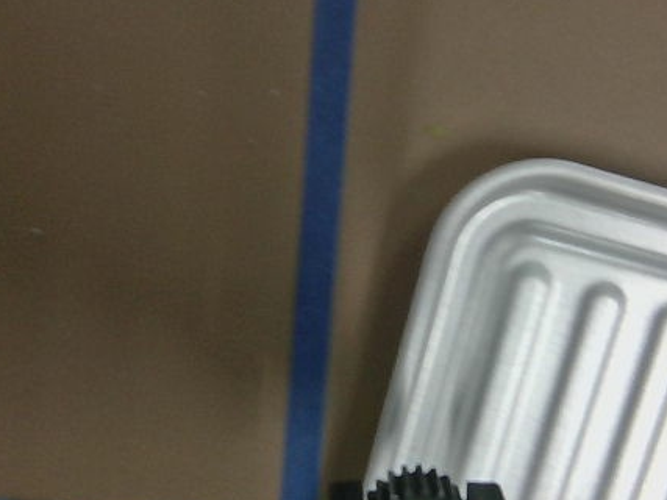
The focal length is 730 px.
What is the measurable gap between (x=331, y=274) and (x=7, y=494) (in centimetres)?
10.2

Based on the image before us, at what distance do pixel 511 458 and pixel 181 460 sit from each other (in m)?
0.09

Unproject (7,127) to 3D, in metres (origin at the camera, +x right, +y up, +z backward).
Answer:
(-0.078, 0.029, -0.177)

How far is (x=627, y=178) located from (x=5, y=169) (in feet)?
0.49

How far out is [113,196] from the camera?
179 mm

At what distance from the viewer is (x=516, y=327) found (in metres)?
0.18

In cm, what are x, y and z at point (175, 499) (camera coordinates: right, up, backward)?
(-4.1, -6.5, -19.0)

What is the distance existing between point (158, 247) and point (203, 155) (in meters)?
0.03

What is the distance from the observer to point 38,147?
177 mm

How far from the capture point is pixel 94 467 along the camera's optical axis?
18.9 centimetres

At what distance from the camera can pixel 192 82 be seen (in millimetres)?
175

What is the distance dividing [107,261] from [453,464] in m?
0.10

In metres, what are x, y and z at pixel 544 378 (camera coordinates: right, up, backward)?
(0.054, -0.033, -0.184)

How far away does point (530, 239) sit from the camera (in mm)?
179

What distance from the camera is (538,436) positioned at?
18.7cm

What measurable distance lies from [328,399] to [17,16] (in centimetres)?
11.8

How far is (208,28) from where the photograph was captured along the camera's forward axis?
0.570 ft

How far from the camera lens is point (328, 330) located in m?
0.18
